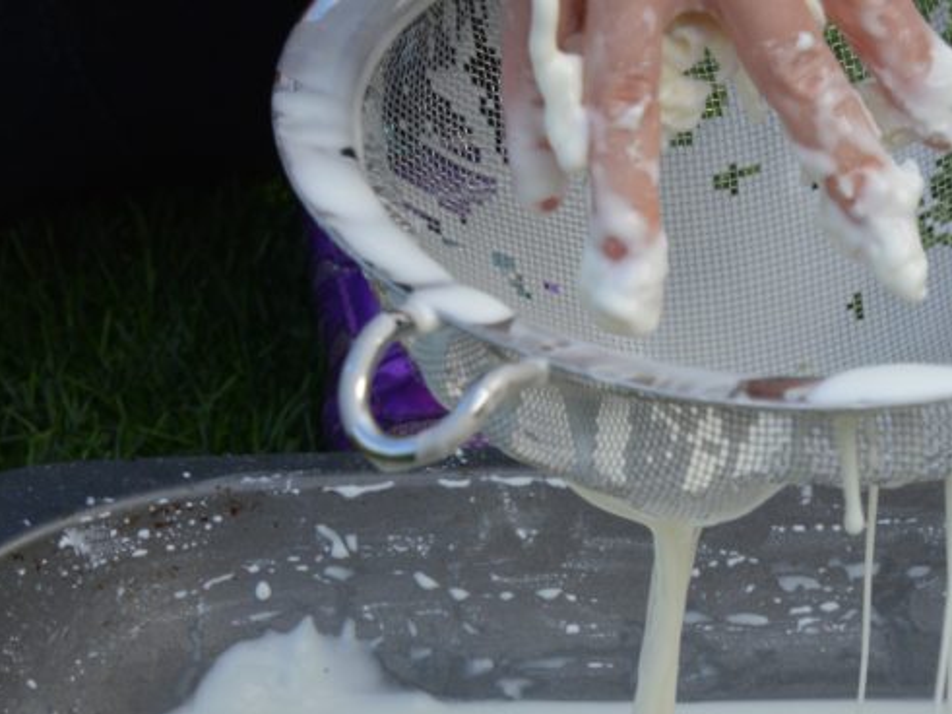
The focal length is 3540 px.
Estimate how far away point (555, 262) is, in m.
0.727
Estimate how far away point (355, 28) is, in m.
0.692
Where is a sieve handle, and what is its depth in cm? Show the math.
Pixel: (444, 425)
Edges: (342, 389), (545, 377)
Apparent size = sqrt((545 - 342)^2 + (389 - 377)^2) = 203 px
True size: about 3.5 cm
Distance from the camera = focal length * true size / apparent size = 3540 * 3.5 / 203 = 61.0 cm
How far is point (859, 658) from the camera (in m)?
0.824
